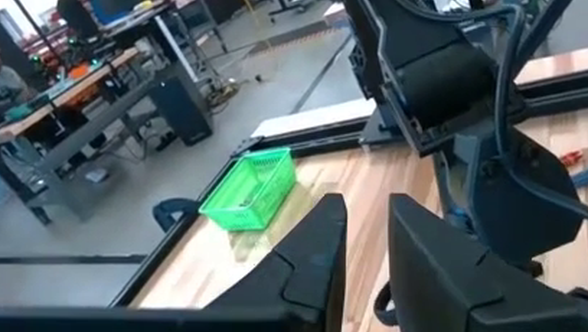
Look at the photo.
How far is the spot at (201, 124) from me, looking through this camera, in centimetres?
Looks like 396.2 cm.
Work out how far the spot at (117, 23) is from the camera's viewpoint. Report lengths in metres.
Looks like 4.084 m.
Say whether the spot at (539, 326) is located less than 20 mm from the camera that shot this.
nope
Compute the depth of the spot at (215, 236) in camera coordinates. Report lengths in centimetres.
79.6 cm, roughly.
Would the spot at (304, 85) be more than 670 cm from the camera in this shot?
nope
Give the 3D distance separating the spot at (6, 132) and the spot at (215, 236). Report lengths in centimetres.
The distance is about 305.0 cm.
